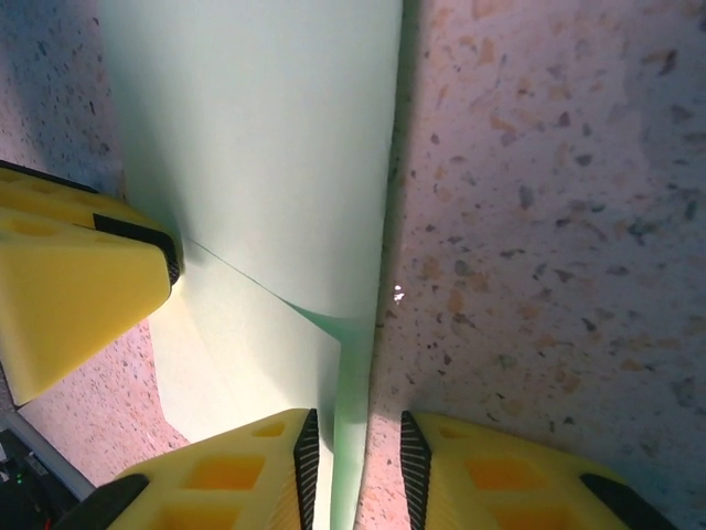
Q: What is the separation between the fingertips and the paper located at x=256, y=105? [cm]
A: 7.2 cm
